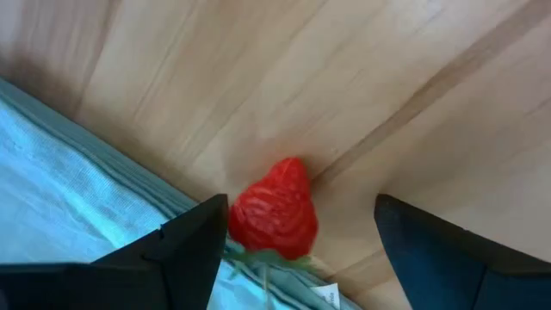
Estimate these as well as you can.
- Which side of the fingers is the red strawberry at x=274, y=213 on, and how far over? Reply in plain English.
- It comes to 1.1 centimeters left.
